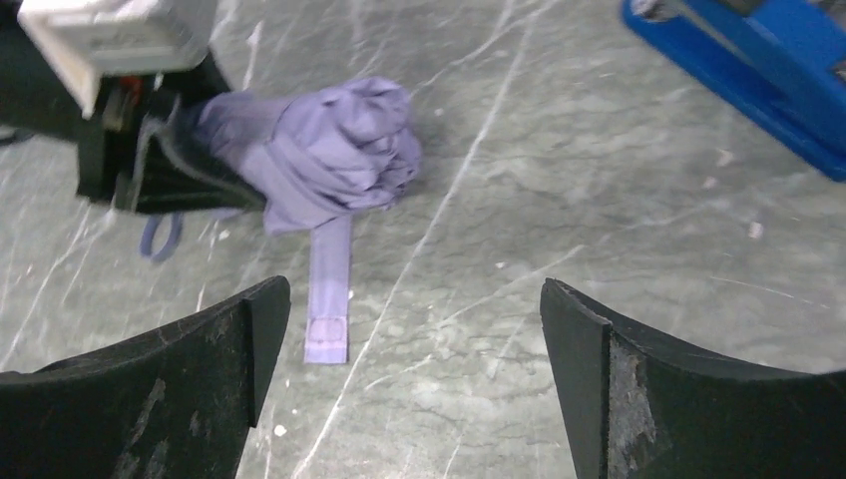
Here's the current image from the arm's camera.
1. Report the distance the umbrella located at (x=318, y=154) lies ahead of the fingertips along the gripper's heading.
approx. 9.2 cm
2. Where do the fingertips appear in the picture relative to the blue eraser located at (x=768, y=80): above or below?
below
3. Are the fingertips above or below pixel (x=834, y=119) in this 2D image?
below
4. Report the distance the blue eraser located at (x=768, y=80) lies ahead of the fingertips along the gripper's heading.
approx. 10.6 cm
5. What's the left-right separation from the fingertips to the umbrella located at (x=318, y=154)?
left by 5.2 cm
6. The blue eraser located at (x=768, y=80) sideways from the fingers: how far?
right by 16.5 cm
